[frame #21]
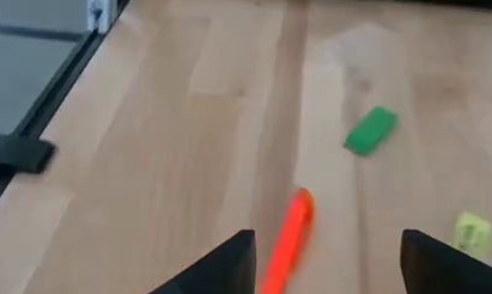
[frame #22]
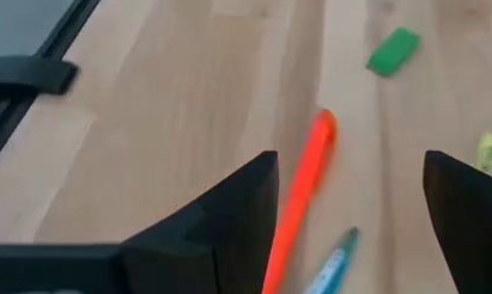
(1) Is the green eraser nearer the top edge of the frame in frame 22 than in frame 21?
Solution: Yes
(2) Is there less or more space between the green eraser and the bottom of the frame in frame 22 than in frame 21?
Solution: More
